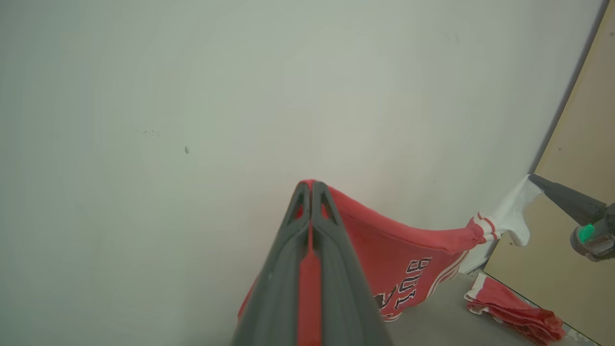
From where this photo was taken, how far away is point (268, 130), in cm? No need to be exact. 32 cm
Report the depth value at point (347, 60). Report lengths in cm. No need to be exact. 33 cm
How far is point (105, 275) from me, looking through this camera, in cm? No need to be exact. 27 cm
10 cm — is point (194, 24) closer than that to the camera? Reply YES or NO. NO
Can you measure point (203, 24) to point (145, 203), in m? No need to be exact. 0.21 m
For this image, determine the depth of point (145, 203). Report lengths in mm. 273 mm
